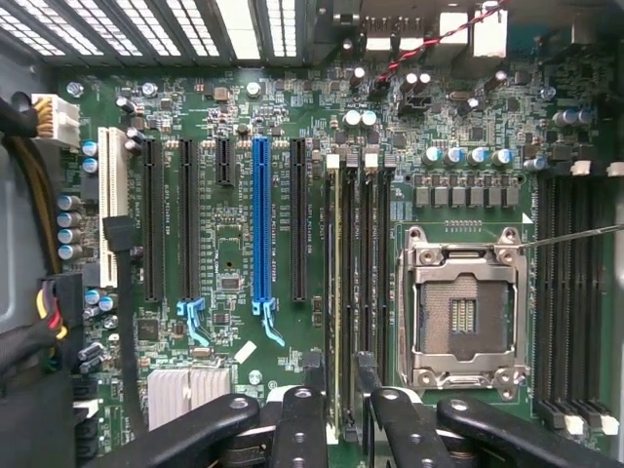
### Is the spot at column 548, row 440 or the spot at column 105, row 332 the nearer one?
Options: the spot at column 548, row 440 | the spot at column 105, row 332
the spot at column 548, row 440

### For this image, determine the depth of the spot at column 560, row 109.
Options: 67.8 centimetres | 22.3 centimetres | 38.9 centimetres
22.3 centimetres

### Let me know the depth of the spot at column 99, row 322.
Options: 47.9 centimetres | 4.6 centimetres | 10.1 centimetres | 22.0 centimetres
22.0 centimetres

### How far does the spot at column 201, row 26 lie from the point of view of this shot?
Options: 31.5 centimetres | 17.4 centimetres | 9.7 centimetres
17.4 centimetres

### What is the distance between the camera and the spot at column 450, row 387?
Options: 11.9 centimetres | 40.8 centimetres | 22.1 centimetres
22.1 centimetres

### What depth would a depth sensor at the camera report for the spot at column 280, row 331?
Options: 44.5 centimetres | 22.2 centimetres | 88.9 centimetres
22.2 centimetres

